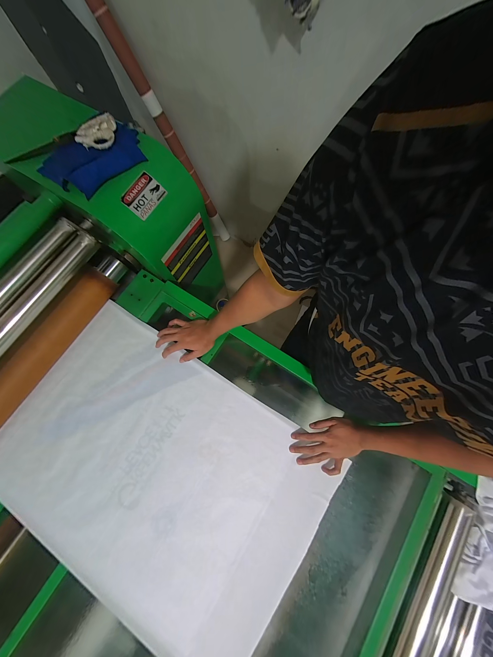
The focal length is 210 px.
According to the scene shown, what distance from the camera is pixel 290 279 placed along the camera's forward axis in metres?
0.33

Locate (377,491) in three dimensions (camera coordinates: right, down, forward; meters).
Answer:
(0.351, 0.437, 0.567)

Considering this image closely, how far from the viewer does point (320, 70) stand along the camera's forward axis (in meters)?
0.69

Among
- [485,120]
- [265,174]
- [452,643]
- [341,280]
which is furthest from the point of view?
[265,174]

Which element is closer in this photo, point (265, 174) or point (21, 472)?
point (21, 472)

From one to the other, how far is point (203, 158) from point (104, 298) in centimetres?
90.3

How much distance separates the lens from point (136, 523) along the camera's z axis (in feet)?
1.83

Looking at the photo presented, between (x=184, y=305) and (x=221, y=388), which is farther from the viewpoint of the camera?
(x=184, y=305)

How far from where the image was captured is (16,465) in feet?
1.94

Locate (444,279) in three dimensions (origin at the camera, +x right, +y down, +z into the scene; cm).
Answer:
(15.4, -3.8, 16.4)

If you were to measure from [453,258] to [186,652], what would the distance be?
91.5 centimetres

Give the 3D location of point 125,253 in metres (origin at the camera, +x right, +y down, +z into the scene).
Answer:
(-0.369, -0.228, 0.643)

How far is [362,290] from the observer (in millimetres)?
218

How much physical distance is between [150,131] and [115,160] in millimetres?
795

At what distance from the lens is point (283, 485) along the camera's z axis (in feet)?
1.88

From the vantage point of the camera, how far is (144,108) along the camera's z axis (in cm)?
94.4

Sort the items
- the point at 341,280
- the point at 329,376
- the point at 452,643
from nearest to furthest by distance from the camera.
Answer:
the point at 341,280, the point at 329,376, the point at 452,643

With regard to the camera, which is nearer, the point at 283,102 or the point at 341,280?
the point at 341,280

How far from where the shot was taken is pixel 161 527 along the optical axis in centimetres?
55.5

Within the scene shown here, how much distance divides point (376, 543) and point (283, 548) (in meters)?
0.24

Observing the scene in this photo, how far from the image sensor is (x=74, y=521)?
55.8cm

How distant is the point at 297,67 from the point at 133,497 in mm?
1332

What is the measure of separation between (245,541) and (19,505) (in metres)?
0.61
